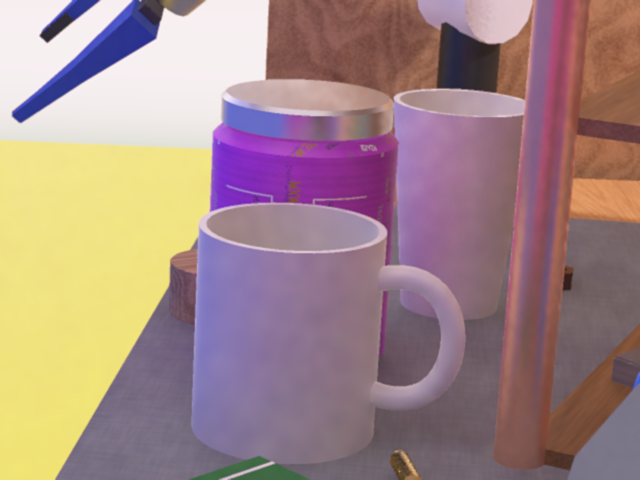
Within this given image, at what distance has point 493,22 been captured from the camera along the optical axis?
3.583 ft

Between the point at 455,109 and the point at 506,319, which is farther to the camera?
the point at 455,109

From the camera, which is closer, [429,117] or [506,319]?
[506,319]

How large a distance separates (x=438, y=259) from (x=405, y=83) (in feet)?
1.170

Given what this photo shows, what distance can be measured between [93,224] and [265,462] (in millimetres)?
3789

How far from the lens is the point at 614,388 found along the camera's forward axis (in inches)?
29.60

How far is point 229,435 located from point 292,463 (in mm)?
28

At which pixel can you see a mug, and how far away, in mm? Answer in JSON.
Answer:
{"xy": [302, 332], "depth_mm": 651}

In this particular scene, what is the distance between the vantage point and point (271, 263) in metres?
0.644

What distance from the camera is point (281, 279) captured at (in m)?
0.645

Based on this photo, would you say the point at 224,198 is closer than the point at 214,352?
No

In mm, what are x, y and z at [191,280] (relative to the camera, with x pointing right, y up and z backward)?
(-64, -20, -822)

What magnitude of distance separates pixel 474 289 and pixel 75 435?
2.188m

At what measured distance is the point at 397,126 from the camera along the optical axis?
0.848m

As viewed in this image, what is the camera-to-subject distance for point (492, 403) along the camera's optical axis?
74.4cm

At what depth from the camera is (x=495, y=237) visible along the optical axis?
848mm

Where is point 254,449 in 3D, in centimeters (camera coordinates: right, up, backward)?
(-2.6, -8.5, -66.6)

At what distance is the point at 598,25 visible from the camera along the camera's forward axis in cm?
117.8
